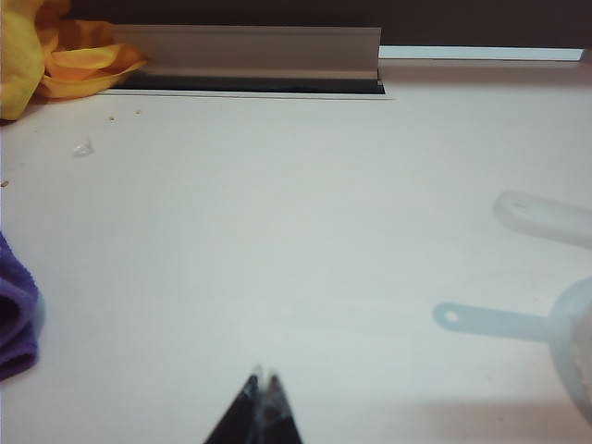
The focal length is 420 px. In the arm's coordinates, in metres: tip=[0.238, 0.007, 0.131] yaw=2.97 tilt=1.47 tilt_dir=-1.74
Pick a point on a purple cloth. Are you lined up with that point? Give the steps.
Purple cloth: at (19, 293)
Spot straight below the gripper: below the picture
Offset right in the picture: about -0.154 m
Offset up in the picture: about 0.113 m
Picture right, in the arm's axes = (cos(yaw), sin(yaw)) = (cos(2.97), sin(2.97)) = (-0.985, 0.171)
Picture up, in the arm's axes = (-sin(yaw), cos(yaw)) = (-0.171, -0.985)
Move = offset right * picture right + offset up * picture up = -0.154 * (-0.985, 0.171) + 0.113 * (-0.171, -0.985) = (0.132, -0.138) m
New position = tip + move = (0.238, 0.007) + (0.132, -0.138) = (0.370, -0.131) m
Distance to move = sqrt(0.132^2 + (-0.138)^2) = 0.191 m
Lined up (within 0.02 m)? 0.191 >= 0.02, so no
